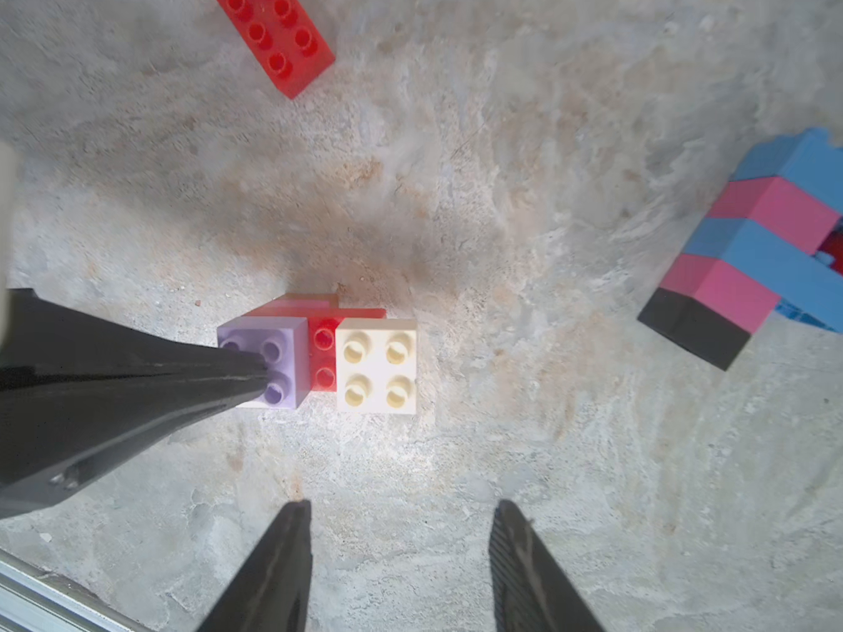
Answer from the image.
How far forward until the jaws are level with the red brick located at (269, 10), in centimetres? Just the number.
17.4
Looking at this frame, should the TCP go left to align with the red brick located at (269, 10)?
yes
